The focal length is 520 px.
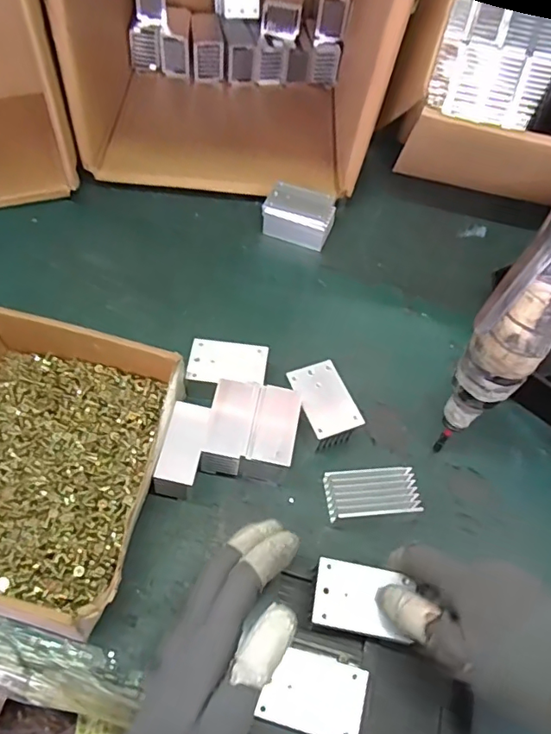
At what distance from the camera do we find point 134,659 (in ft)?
1.094

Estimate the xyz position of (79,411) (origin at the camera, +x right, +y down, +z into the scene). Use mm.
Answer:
(-163, 38, 418)

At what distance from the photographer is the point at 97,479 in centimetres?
38.5

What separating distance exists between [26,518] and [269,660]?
221 millimetres

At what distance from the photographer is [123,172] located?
22.67 inches

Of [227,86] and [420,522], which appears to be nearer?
[420,522]

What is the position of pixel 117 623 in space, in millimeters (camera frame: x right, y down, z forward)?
(-112, 182, 344)

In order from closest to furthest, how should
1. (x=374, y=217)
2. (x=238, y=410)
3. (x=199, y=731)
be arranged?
(x=199, y=731), (x=238, y=410), (x=374, y=217)

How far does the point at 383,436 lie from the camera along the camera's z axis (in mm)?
449

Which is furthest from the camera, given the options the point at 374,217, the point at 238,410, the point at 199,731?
the point at 374,217

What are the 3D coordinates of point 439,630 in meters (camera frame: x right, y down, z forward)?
(0.092, 0.149, 0.283)

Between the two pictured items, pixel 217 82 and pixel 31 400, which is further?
pixel 217 82

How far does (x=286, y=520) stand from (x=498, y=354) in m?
0.193

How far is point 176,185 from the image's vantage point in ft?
1.937

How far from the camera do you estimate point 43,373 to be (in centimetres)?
43.0

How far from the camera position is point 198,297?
514mm

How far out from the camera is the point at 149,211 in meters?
0.567

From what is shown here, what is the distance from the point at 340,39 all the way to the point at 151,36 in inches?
8.91

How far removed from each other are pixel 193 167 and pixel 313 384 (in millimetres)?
317

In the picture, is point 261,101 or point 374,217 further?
point 261,101

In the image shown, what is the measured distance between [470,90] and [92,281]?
0.452 m

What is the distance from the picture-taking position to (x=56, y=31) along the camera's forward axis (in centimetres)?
46.2

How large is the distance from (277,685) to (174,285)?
36.9cm
